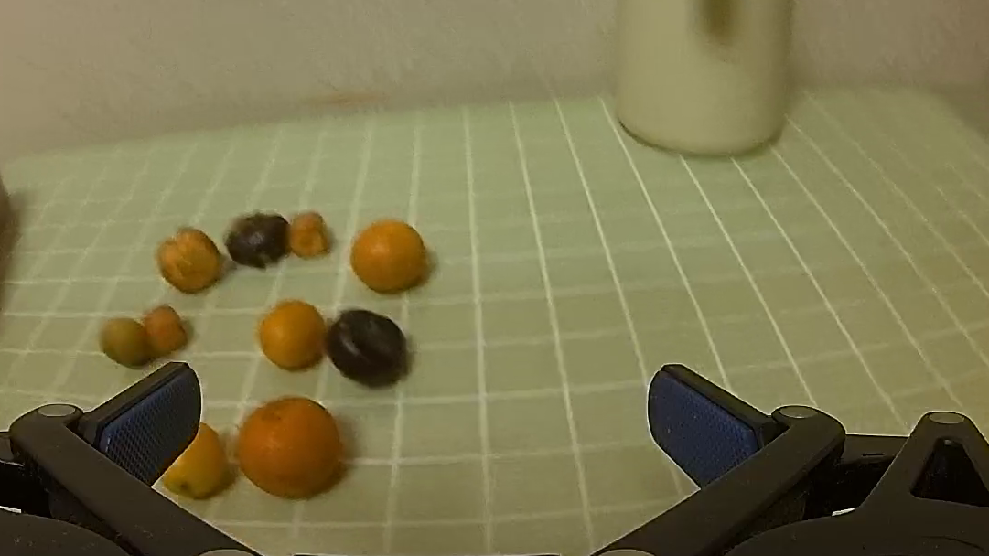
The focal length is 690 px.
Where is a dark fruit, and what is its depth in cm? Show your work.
Position in the image: (363, 342)
Endpoints: (327, 334), (407, 361)
Apparent size = √((407 − 327)² + (361 − 334)²) = 84 px
Real size ≈ 3.9 cm
Distance from the camera = focal length × real size / apparent size = 690 × 3.9 / 84 = 32.0 cm
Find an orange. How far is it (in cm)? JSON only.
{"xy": [287, 445], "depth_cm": 24.6}
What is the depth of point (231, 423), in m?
0.294
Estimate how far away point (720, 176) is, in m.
0.436
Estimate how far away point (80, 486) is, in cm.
6.9
